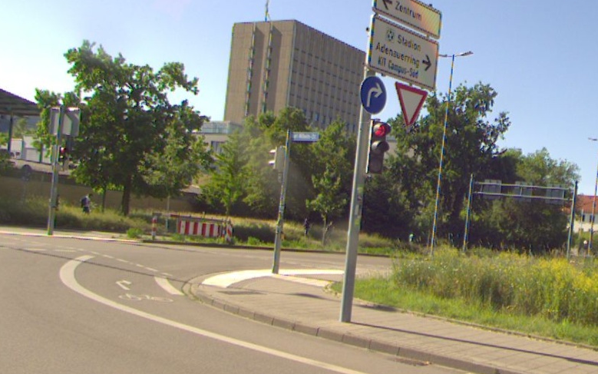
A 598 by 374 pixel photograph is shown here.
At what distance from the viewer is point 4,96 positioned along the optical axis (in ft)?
259

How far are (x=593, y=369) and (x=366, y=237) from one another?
64.5 m

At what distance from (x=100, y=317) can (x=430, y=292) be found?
7.02 meters

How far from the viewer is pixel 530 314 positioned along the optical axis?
1384 cm

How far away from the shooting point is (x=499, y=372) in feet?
30.2

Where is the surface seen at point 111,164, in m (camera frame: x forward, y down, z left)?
(52.53, -1.26, 11.90)

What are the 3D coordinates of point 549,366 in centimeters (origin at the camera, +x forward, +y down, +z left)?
(957, 229, -331)

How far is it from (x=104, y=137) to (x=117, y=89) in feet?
19.0

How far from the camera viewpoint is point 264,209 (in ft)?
253

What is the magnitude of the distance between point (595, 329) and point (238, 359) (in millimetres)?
6846

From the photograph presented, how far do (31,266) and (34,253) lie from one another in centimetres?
232

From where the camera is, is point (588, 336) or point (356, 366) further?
point (588, 336)

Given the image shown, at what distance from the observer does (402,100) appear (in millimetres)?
12471

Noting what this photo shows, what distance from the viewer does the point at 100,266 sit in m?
18.0

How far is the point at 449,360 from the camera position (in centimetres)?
970

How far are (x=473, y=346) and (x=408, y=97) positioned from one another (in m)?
4.13

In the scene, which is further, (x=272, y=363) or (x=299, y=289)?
(x=299, y=289)

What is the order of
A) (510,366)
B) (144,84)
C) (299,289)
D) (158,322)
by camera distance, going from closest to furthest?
(510,366), (158,322), (299,289), (144,84)

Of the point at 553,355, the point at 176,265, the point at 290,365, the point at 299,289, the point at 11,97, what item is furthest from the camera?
the point at 11,97

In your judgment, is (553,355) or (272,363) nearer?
(272,363)

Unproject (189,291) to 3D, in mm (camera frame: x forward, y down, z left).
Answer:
(15493, 2007, 2109)

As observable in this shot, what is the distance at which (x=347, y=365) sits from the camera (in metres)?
9.05

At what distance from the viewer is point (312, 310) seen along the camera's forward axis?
13368 millimetres
